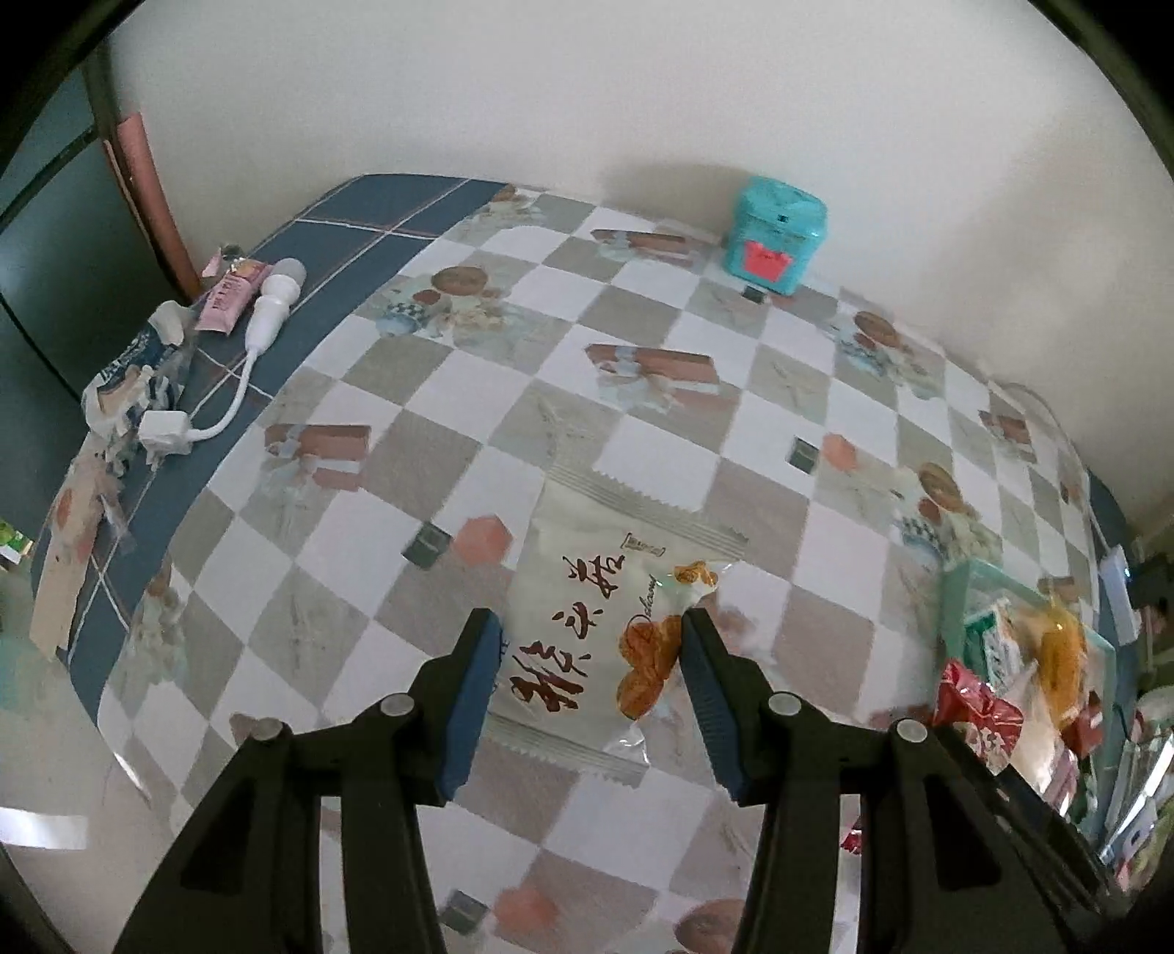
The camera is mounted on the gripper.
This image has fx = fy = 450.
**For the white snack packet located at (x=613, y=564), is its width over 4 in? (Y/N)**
N

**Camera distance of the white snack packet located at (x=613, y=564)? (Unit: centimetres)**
Estimated at 12.5 cm.

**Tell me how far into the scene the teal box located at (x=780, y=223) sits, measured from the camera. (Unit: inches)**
It's 11.3 in away.

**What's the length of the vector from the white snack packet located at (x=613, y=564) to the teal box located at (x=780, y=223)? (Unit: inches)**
Looks like 12.9 in.

